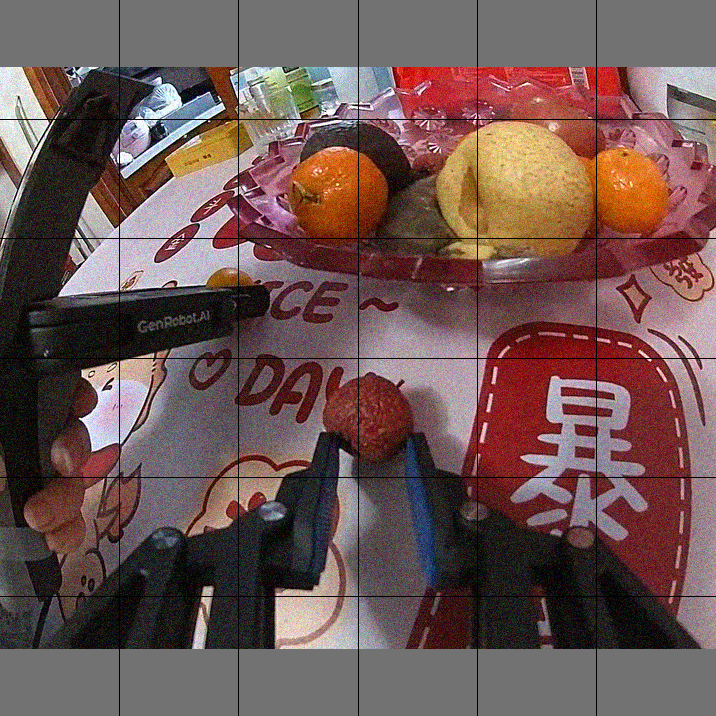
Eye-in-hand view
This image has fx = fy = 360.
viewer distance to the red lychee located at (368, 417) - 11.7 cm.
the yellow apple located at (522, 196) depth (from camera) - 10.5 cm.
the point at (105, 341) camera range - 9.0 cm.
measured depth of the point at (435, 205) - 15.8 cm.
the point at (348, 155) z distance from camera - 13.4 cm.
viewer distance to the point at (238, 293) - 18.3 cm.
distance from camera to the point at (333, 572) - 11.3 cm.
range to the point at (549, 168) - 9.9 cm.
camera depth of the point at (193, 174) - 52.4 cm.
